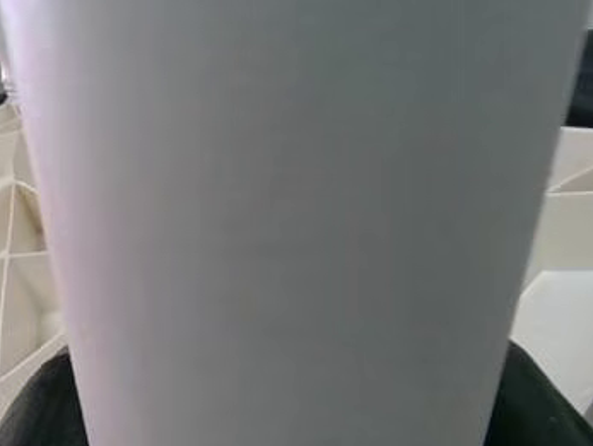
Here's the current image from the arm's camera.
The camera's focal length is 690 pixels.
depth to pixel x=178, y=438 (centimetres): 5
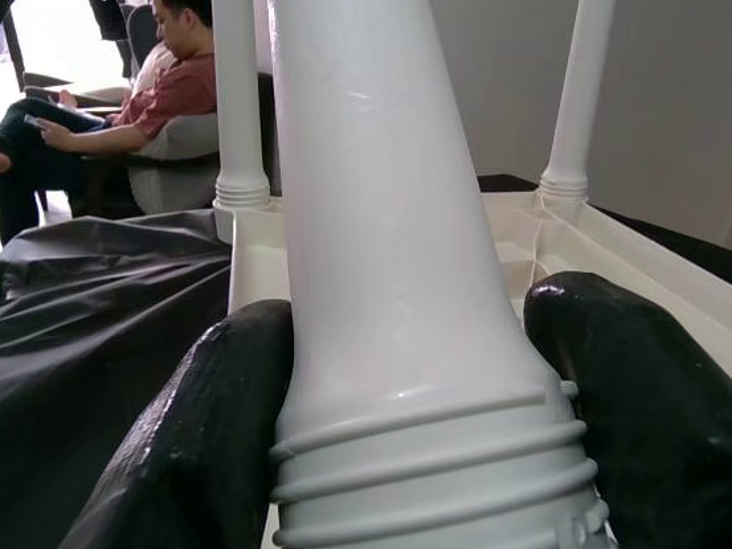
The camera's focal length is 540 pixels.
depth to pixel x=68, y=230 (centimetres): 45
